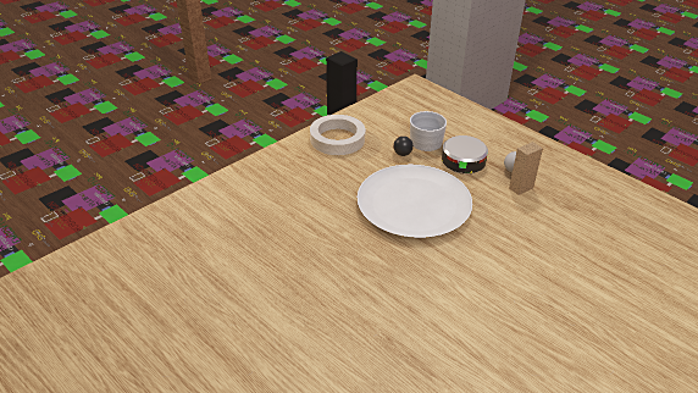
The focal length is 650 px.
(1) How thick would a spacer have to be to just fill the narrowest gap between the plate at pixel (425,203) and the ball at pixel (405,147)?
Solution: 3 centimetres.
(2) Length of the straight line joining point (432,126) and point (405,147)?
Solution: 11 centimetres.
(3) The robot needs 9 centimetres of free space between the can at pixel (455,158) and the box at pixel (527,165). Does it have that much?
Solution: No.
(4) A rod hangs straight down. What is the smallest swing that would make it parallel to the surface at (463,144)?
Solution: 90 deg.
